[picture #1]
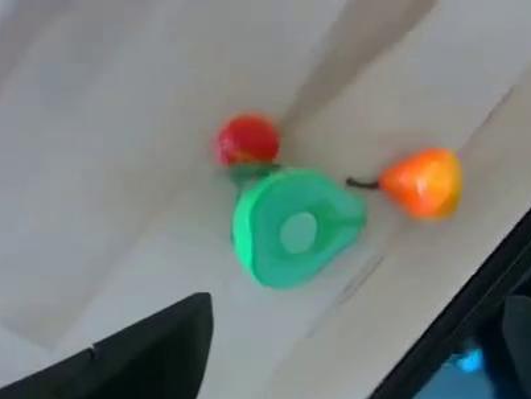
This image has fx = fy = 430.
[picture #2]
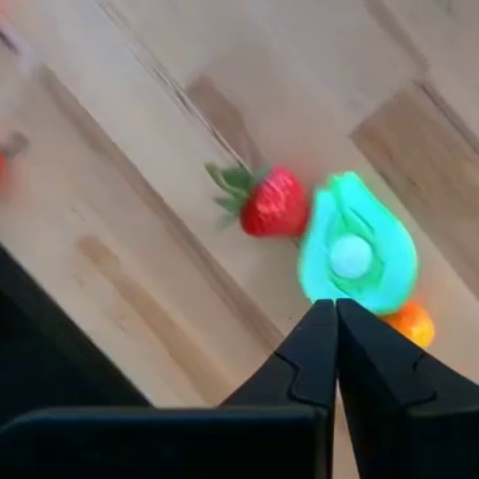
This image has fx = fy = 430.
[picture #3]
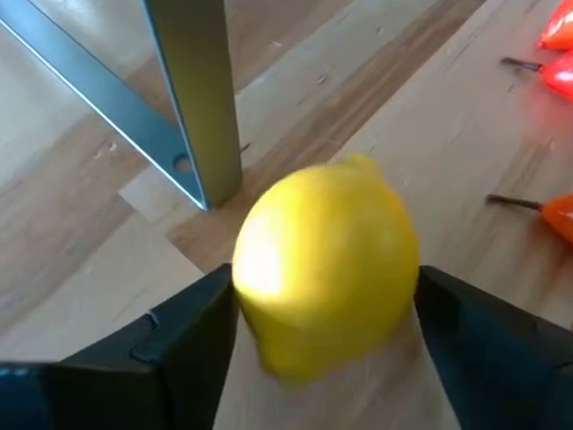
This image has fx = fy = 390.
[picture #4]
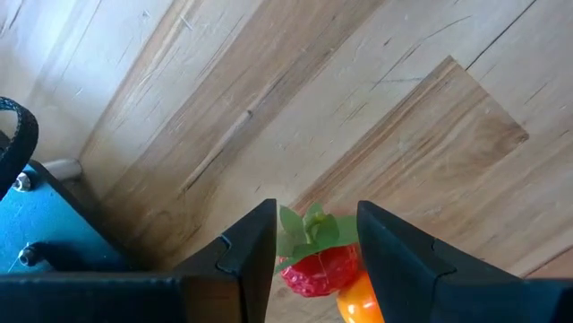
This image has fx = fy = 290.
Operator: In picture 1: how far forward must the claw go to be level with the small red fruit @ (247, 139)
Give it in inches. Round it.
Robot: 4
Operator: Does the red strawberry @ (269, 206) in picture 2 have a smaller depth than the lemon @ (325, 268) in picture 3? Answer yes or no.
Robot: no
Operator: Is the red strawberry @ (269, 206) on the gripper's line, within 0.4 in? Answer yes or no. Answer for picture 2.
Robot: no
